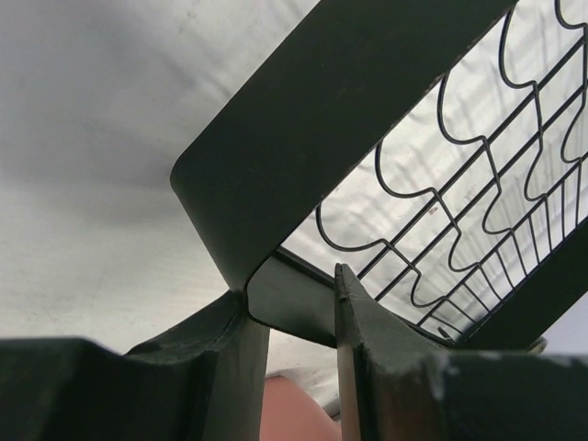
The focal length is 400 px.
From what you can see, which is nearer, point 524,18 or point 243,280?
point 243,280

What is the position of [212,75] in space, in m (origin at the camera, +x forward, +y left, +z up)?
(0.132, 0.026, 0.047)

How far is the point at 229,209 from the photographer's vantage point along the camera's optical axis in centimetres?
12.1

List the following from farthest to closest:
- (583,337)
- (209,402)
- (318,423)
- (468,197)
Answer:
(583,337), (468,197), (318,423), (209,402)

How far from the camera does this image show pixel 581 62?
253 mm

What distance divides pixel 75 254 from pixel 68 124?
49 millimetres

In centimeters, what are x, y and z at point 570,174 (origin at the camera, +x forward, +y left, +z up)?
(35.1, -25.6, 4.3)

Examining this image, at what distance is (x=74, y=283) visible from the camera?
0.152 metres

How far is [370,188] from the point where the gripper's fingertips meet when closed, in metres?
0.085

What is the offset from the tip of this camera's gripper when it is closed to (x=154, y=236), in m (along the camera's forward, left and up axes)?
(0.009, 0.058, 0.012)

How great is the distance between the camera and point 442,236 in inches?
11.59

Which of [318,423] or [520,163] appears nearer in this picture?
[318,423]

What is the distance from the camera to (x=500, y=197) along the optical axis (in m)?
0.309

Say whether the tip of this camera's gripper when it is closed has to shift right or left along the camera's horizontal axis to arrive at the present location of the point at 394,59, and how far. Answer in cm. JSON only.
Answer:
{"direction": "right", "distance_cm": 2.3}

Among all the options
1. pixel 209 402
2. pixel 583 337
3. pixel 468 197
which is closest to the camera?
pixel 209 402

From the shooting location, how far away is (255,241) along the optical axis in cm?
11.3

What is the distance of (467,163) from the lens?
252mm

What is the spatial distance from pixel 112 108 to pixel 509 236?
359 millimetres

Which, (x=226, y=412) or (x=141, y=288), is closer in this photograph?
(x=226, y=412)

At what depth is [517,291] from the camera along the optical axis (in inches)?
16.07

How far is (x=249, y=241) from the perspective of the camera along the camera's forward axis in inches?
4.51

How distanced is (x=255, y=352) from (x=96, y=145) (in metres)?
0.080

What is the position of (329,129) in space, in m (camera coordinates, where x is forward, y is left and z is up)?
(0.110, -0.010, 0.025)

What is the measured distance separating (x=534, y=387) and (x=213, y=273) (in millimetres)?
167

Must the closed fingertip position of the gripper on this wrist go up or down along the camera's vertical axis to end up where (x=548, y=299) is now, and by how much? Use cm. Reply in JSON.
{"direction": "down", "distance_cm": 6.3}

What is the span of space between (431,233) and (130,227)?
0.210 metres

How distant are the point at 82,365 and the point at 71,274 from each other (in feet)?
0.422
